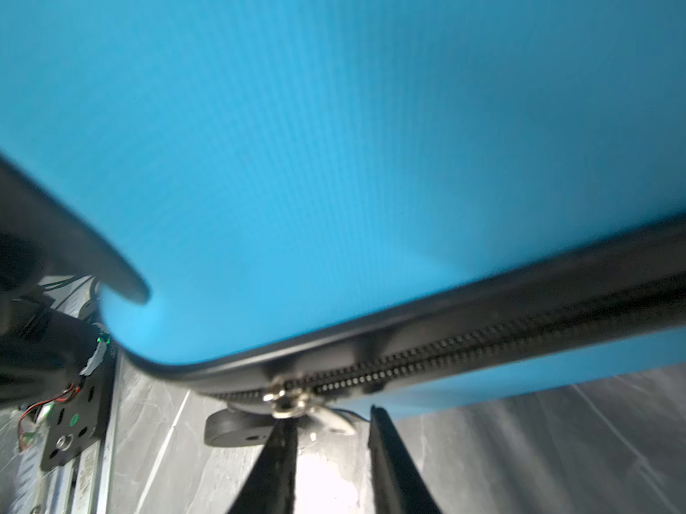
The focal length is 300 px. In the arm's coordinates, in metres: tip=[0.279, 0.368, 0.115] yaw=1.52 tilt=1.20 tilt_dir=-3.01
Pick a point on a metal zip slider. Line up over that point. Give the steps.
Metal zip slider: at (305, 404)
Spot straight below the gripper: (328, 422)
Error right in the picture ~ 0.001 m
Error up in the picture ~ 0.001 m
Picture right, in the arm's axes = (cos(yaw), sin(yaw)) = (cos(1.52), sin(1.52)) = (0.051, 0.999)
Picture up, in the arm's axes = (-sin(yaw), cos(yaw)) = (-0.999, 0.051)
Move = error right * picture right + error up * picture up = 0.001 * (0.051, 0.999) + 0.001 * (-0.999, 0.051) = (-0.001, 0.001) m
Target = tip + move = (0.279, 0.368) + (-0.001, 0.001) = (0.278, 0.369) m
Length of the move = sqrt((-0.001)**2 + 0.001**2) = 0.001 m
Lined up to begin with (within 0.02 m)? 0.001 < 0.02, so yes
